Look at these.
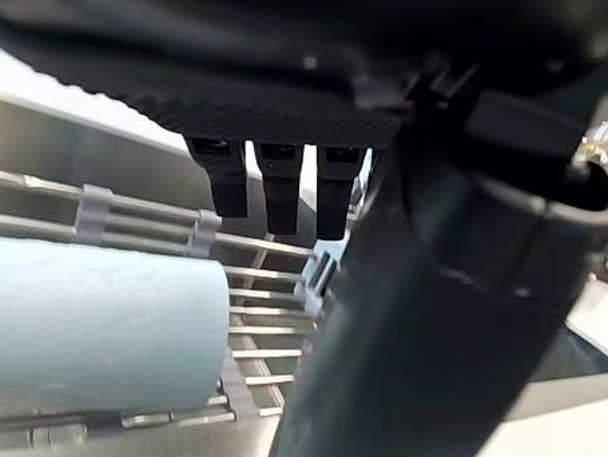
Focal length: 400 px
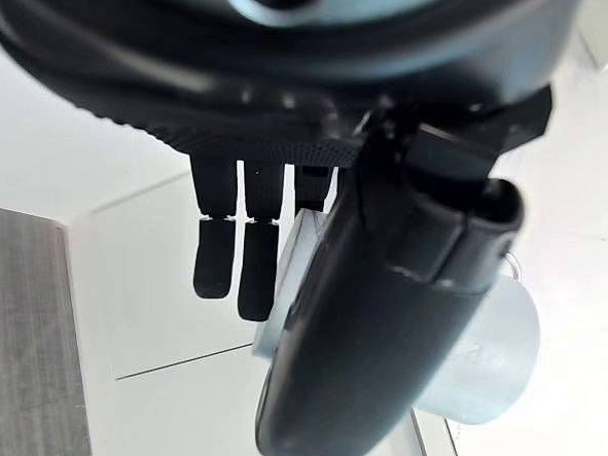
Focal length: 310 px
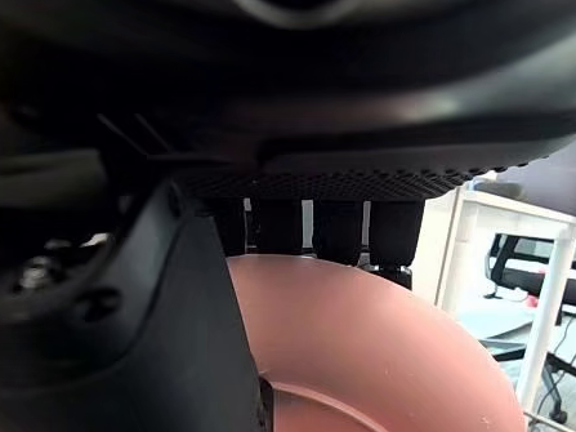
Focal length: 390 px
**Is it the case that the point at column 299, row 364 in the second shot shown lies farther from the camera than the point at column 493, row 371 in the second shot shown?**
Nope

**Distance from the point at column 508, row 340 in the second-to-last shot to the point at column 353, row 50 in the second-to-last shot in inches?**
The distance is about 5.9 inches.

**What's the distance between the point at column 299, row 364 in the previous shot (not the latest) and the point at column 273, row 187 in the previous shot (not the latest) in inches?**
Around 3.2 inches.

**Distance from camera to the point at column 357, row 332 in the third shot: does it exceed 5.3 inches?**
Nope

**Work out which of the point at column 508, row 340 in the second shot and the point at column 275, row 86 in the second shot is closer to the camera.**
Closer: the point at column 275, row 86 in the second shot

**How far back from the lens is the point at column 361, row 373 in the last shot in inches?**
Approximately 3.6 inches.

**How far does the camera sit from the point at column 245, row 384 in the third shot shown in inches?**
The point at column 245, row 384 in the third shot shown sits about 2.9 inches away.

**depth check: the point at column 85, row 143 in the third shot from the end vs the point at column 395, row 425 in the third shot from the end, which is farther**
The point at column 85, row 143 in the third shot from the end lies farther out.

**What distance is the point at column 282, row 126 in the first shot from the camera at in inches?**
The depth is 3.4 inches.

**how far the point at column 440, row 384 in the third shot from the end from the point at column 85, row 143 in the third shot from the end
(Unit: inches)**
About 14.2 inches.

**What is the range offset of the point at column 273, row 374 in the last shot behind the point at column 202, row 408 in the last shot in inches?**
1.2 inches farther.

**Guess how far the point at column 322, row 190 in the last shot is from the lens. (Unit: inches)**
The camera is 3.2 inches from the point at column 322, row 190 in the last shot.

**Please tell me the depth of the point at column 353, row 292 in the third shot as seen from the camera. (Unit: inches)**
Around 3.8 inches.

